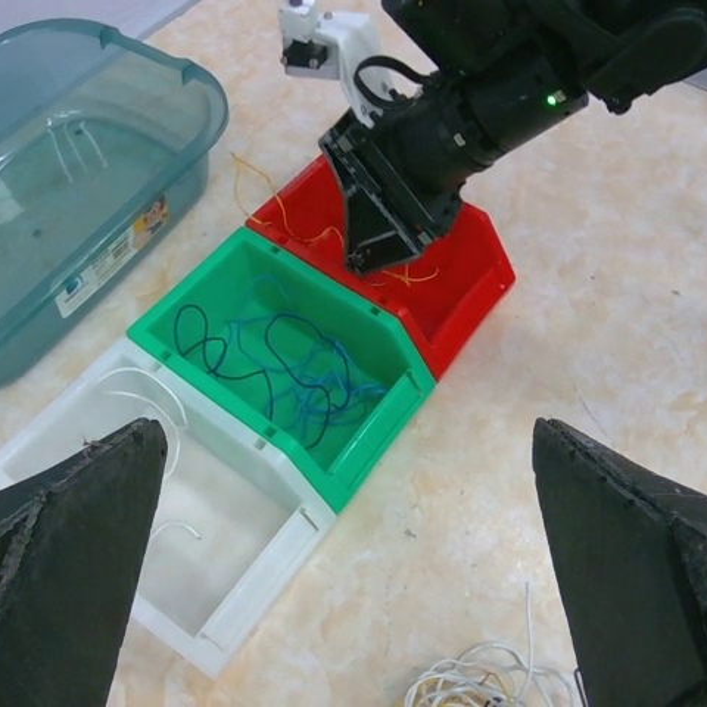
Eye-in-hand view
Comparing the white bin at (237, 500) with the red plastic bin at (442, 280), which one lies farther from the fingertips of the gripper?
A: the white bin
B: the red plastic bin
=> B
Taking the green plastic bin at (302, 360) as the fixed target, in which direction, right or left, must the red plastic bin at (442, 280) travel within the frame?
A: left
B: right
=> A
The white bin at (237, 500) won't move. To reach it, does the green plastic bin at (302, 360) go up or down in the image?
A: up
B: down
=> B
Would going 100mm forward take the gripper's fingertips beyond the green plastic bin at (302, 360)?
A: No
B: Yes
=> A
